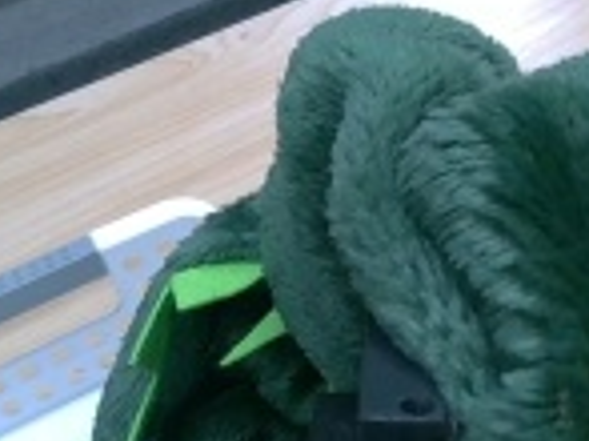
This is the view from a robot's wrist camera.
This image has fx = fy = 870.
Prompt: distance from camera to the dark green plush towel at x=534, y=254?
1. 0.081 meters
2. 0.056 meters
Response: 1

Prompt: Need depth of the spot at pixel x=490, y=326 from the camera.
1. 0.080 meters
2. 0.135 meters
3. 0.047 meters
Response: 1

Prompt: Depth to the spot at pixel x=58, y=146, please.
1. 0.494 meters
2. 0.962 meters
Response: 1

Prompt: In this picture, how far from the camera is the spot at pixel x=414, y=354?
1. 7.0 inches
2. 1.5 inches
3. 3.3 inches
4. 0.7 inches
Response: 3

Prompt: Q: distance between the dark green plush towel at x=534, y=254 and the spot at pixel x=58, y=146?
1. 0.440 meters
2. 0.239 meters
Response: 1

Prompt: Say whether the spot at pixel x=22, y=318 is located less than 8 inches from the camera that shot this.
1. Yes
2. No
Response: 2

